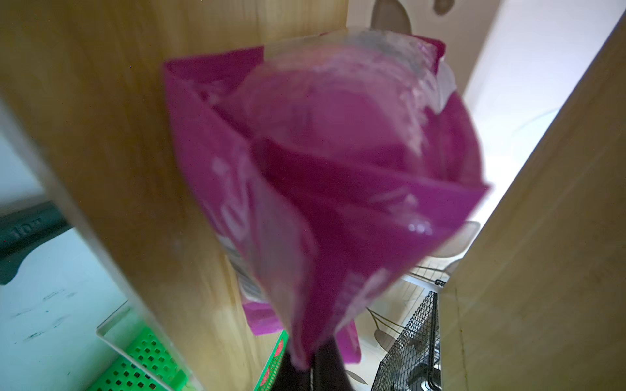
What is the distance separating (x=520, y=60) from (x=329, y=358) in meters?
0.296

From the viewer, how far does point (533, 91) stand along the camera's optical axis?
21.7cm

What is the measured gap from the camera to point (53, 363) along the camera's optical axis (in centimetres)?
18.7

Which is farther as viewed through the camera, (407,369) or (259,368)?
(407,369)

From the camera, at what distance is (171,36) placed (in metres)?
0.057

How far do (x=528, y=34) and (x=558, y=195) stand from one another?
0.161m

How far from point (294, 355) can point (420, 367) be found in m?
0.322

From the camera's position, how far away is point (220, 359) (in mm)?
131

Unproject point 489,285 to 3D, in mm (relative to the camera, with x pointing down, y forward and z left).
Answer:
(70, 179, -146)

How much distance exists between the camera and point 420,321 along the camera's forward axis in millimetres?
358

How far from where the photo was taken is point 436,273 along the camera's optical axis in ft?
1.243

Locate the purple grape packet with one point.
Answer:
[339,186]

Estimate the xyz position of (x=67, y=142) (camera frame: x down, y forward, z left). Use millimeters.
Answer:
(-10, 46, 51)

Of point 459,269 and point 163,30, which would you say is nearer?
point 163,30

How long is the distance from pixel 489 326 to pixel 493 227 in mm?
79

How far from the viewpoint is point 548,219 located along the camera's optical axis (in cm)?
13.8

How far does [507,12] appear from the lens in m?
0.199

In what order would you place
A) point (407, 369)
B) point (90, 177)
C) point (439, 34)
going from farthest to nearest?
point (407, 369) → point (439, 34) → point (90, 177)
